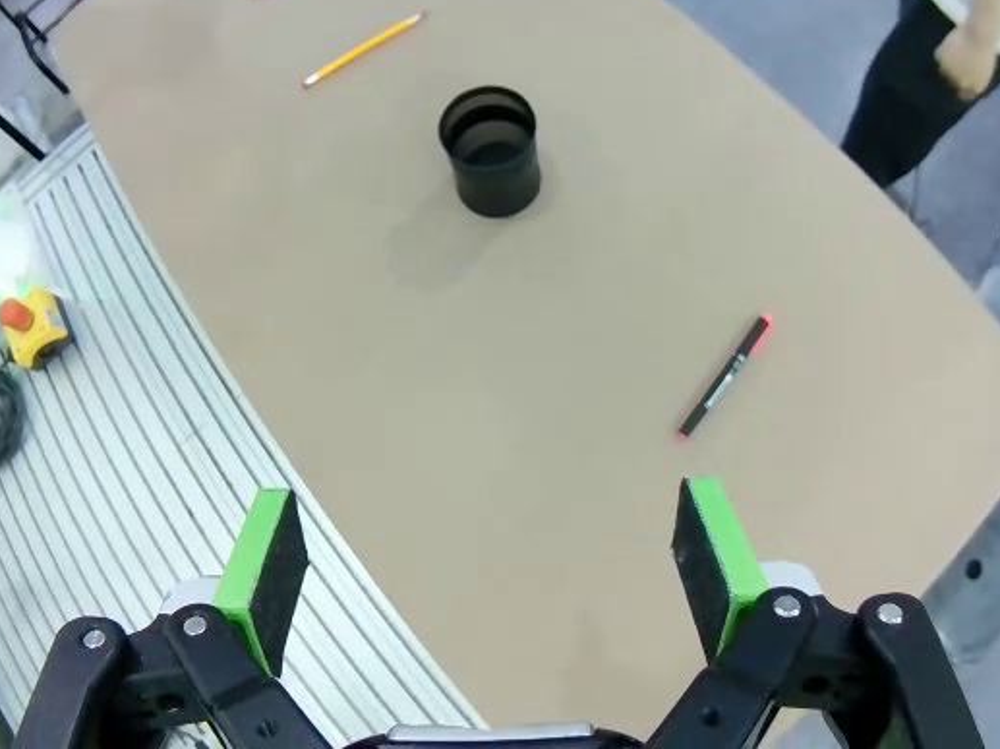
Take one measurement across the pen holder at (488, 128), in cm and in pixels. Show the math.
Actual size ~ 12.0 cm
Opposite edges: (483, 87), (496, 218)
Apparent size = sqrt((496 - 483)**2 + (218 - 87)**2) = 132 px
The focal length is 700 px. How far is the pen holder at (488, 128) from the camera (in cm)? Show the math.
Distance from the camera = focal length * actual size / apparent size = 700 * 12.0 / 132 = 63.6 cm
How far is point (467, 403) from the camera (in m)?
0.61
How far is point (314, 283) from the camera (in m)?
0.66
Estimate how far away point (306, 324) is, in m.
0.65
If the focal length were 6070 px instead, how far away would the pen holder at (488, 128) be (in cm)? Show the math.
Distance from the camera = focal length * actual size / apparent size = 6070 * 12.0 / 132 = 551.8 cm
